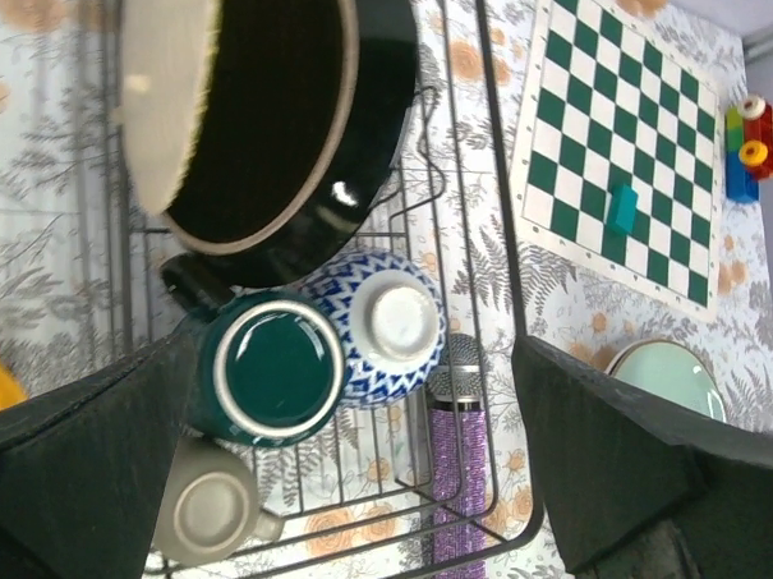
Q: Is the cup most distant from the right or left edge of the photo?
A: right
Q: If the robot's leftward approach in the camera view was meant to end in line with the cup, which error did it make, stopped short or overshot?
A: stopped short
